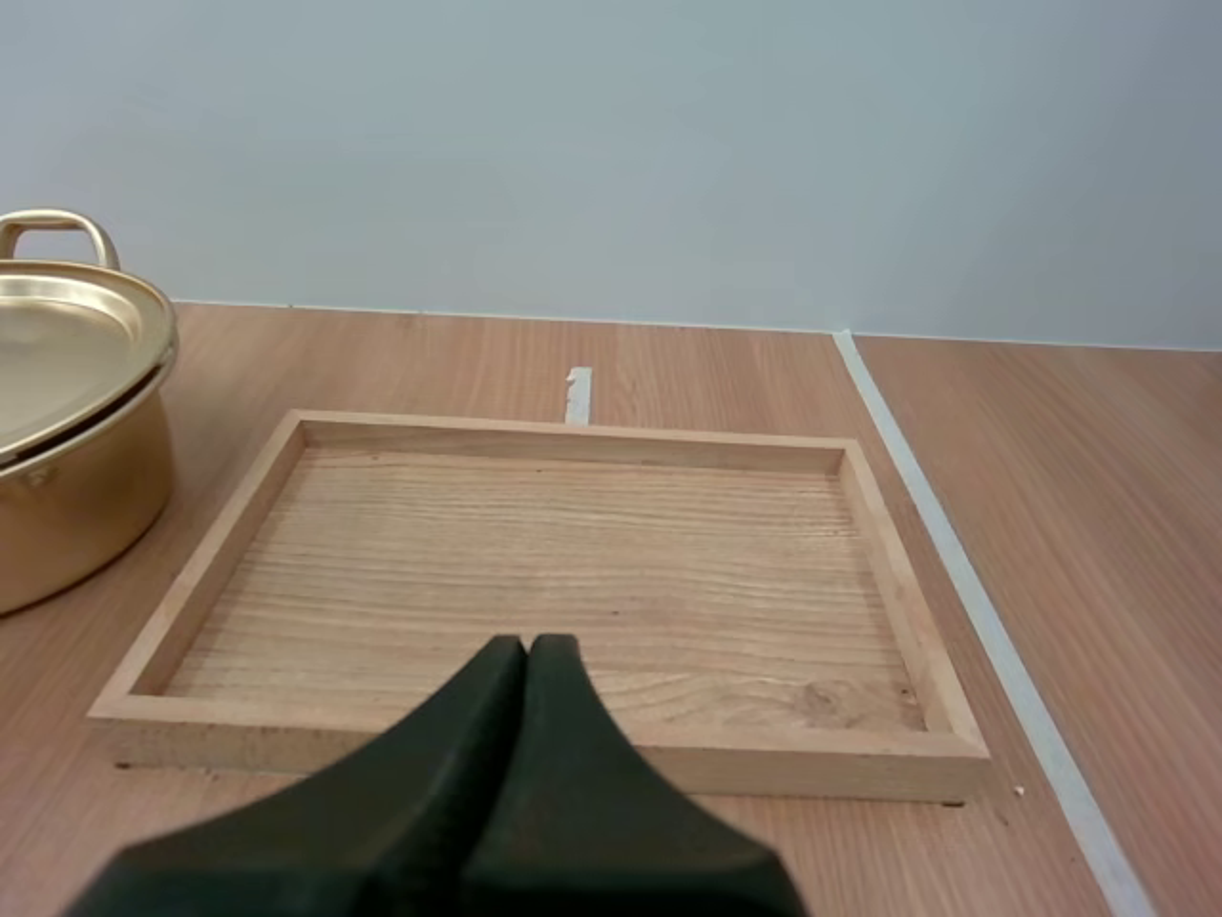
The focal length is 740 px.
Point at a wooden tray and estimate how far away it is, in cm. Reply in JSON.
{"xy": [732, 581], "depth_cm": 28.5}
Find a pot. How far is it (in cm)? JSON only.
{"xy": [86, 329], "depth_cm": 29.1}
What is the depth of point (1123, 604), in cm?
29.5
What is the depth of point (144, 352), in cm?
27.2
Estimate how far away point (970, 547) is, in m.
0.319
